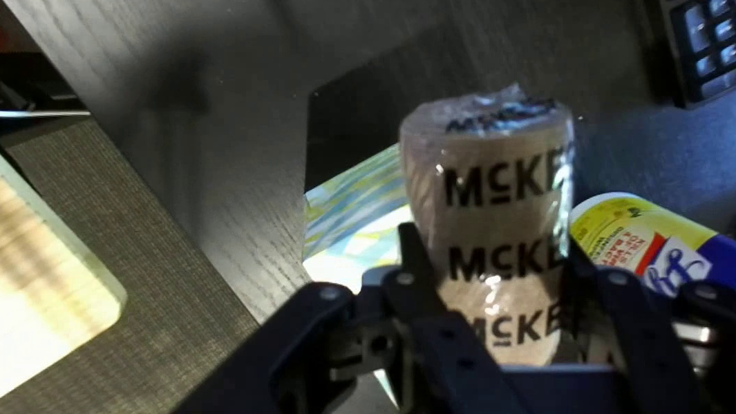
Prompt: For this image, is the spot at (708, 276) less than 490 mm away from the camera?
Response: Yes

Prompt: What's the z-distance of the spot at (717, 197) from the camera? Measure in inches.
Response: 17.3 in or so.

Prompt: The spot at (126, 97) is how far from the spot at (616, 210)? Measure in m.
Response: Around 0.371 m, point to point.

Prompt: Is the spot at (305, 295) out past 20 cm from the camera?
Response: No

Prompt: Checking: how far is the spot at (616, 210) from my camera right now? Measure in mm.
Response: Close to 387 mm.

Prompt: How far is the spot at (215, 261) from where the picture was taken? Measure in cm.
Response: Close to 40.8 cm.

